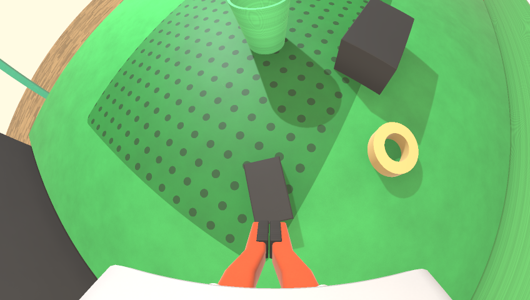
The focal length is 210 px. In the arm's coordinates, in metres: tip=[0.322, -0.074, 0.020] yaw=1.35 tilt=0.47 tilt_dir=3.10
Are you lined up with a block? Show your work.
Block: pixel (268, 190)
Spot straight below the gripper: (276, 222)
Gap right in the image: about -0.006 m
Gap up in the image: about 0.031 m
Image right, in the arm's axes = (cos(yaw), sin(yaw)) = (cos(1.35), sin(1.35)) = (0.219, 0.976)
Image up, in the arm's axes = (-sin(yaw), cos(yaw)) = (-0.976, 0.219)
Move = gap right * image right + gap up * image up = -0.006 * (0.219, 0.976) + 0.031 * (-0.976, 0.219) = (-0.032, 0.001) m
Goal = tip + move = (0.322, -0.074) + (-0.032, 0.001) = (0.290, -0.073) m
Distance to move = sqrt((-0.032)^2 + 0.001^2) = 0.032 m
Lined up (within 0.02 m)? 0.032 >= 0.02, so no
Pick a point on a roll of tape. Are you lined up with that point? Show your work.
Roll of tape: pixel (404, 145)
Spot straight below the gripper: (276, 222)
Gap right in the image: about 0.147 m
Gap up in the image: about 0.077 m
Image right, in the arm's axes = (cos(yaw), sin(yaw)) = (cos(1.35), sin(1.35)) = (0.219, 0.976)
Image up, in the arm's axes = (-sin(yaw), cos(yaw)) = (-0.976, 0.219)
Move = gap right * image right + gap up * image up = 0.147 * (0.219, 0.976) + 0.077 * (-0.976, 0.219) = (-0.043, 0.160) m
Goal = tip + move = (0.322, -0.074) + (-0.043, 0.160) = (0.279, 0.086) m
Distance to move = sqrt((-0.043)^2 + 0.160^2) = 0.166 m
Lined up (within 0.02 m)? 0.166 >= 0.02, so no
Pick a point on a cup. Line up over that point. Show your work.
Cup: pixel (262, 23)
Spot straight below the gripper: (276, 222)
Gap right in the image: about -0.011 m
Gap up in the image: about 0.205 m
Image right, in the arm's axes = (cos(yaw), sin(yaw)) = (cos(1.35), sin(1.35)) = (0.219, 0.976)
Image up, in the arm's axes = (-sin(yaw), cos(yaw)) = (-0.976, 0.219)
Move = gap right * image right + gap up * image up = -0.011 * (0.219, 0.976) + 0.205 * (-0.976, 0.219) = (-0.202, 0.034) m
Goal = tip + move = (0.322, -0.074) + (-0.202, 0.034) = (0.120, -0.040) m
Distance to move = sqrt((-0.202)^2 + 0.034^2) = 0.205 m
Already lined up (within 0.02 m)? 0.205 >= 0.02, so no
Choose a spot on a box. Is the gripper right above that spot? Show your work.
Box: pixel (374, 45)
Spot straight below the gripper: (276, 222)
Gap right in the image: about 0.114 m
Gap up in the image: about 0.179 m
Image right, in the arm's axes = (cos(yaw), sin(yaw)) = (cos(1.35), sin(1.35)) = (0.219, 0.976)
Image up, in the arm's axes = (-sin(yaw), cos(yaw)) = (-0.976, 0.219)
Move = gap right * image right + gap up * image up = 0.114 * (0.219, 0.976) + 0.179 * (-0.976, 0.219) = (-0.150, 0.150) m
Goal = tip + move = (0.322, -0.074) + (-0.150, 0.150) = (0.172, 0.076) m
Distance to move = sqrt((-0.150)^2 + 0.150^2) = 0.212 m
Lined up (within 0.02 m)? 0.212 >= 0.02, so no
